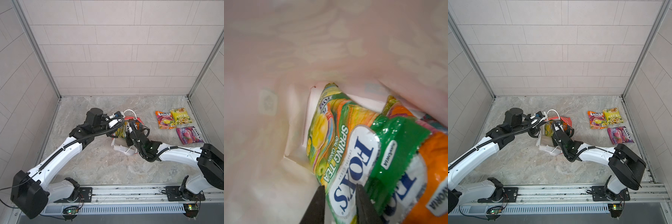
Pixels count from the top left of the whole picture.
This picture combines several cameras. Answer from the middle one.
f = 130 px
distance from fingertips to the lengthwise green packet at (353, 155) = 40 millimeters
